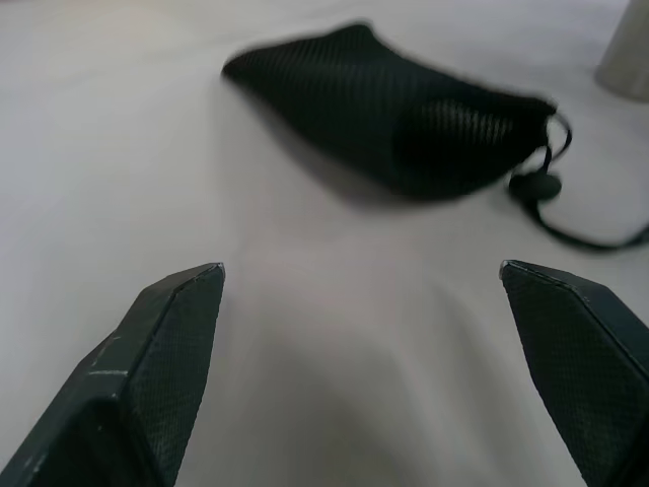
Q1. Judging from the image, how far is point (513, 174) from point (258, 245) (centimetres)? Round it. Leave out the unit.
A1. 11

Q2. Ranking point (513, 174) and point (401, 272) by distance from the camera, which comes out farther?
A2. point (513, 174)

Q3. Given 6 cm, is point (526, 218) nearer the camera than that? (Y/N)
A3. N

Q4. What depth would a depth sensor at the camera report for point (183, 343) (centimetres)? Round it. Leave out the unit.
A4. 7

Q5. Which is farther out, point (533, 204) or point (427, 463)?
A5. point (533, 204)

Q6. Taking 26 cm as the threshold, is point (258, 245) beyond it from the camera? (Y/N)
A6. N

